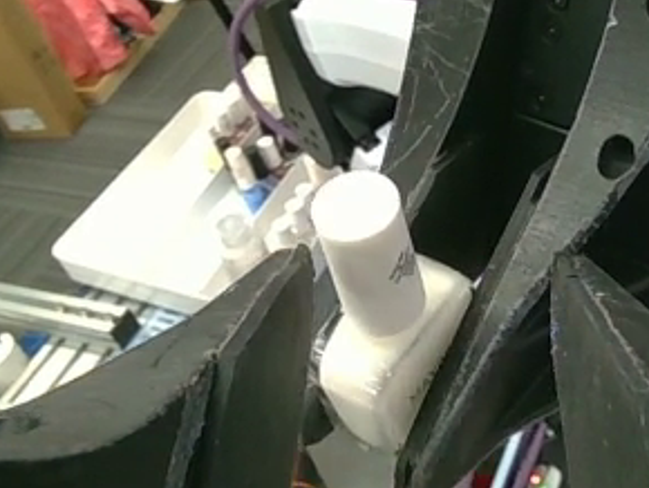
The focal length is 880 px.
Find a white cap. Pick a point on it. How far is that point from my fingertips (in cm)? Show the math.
Where the fingertips would meet: pixel (427, 270), depth ≈ 14.9 cm
White cap: pixel (359, 220), depth ≈ 14.8 cm
Forward = object depth − fingertip depth = 14.8 − 14.9 = -0.1 cm
Right of the fingertips ≈ -1.1 cm
Down from the fingertips ≈ -0.9 cm
Total distance = √(forward² + right² + down²) = √((-0.1)² + (-1.1)² + (-0.9)²) = 1.4 cm
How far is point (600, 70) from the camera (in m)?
0.182
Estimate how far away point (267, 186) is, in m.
0.863
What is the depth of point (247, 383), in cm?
9.9
